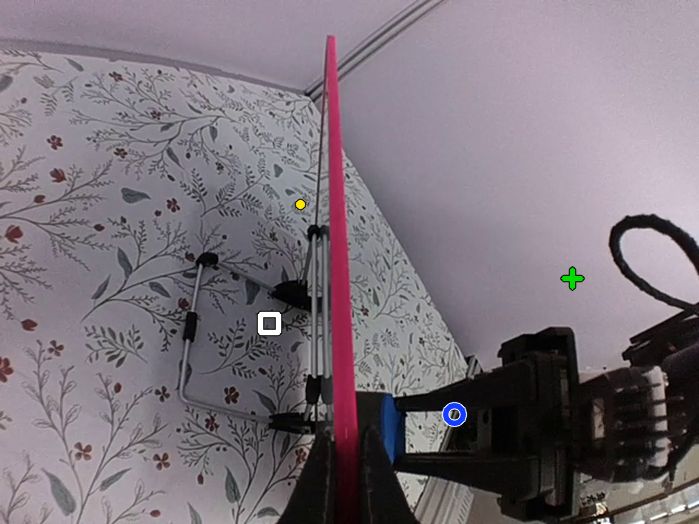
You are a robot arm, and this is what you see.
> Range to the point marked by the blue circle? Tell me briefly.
62 cm or so.
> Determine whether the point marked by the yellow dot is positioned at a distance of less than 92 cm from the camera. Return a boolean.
true
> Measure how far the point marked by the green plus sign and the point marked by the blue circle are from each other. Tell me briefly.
~36 cm
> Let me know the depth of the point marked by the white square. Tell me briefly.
Roughly 39 cm.
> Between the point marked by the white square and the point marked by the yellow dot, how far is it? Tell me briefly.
About 22 cm, straight-line.
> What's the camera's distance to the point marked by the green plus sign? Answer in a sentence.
The camera is 67 cm from the point marked by the green plus sign.
